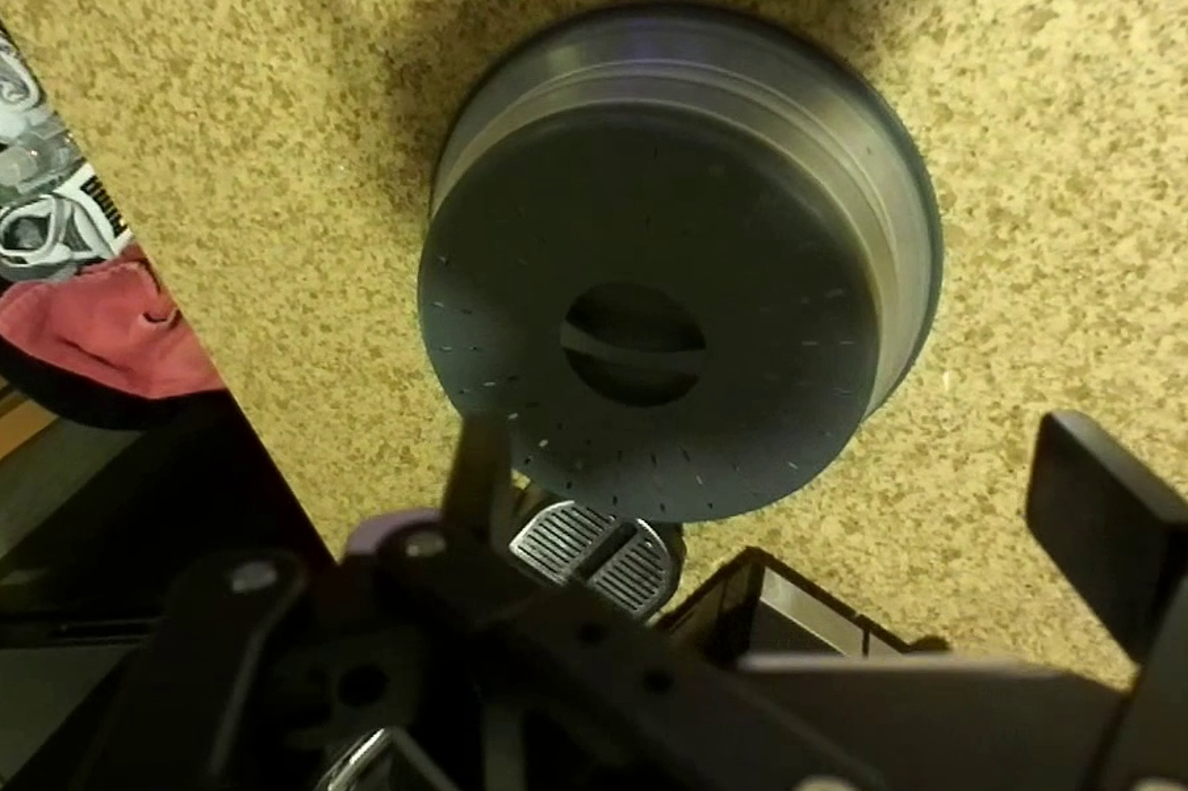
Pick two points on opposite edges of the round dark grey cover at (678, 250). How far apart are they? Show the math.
Physical size ≈ 23.9 cm
Edges: (531, 476), (812, 47)
Size in the image = sqrt((812 - 531)^2 + (476 - 47)^2) = 513 px
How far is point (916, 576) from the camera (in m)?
0.57
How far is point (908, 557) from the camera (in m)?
0.56
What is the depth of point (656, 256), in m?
0.40
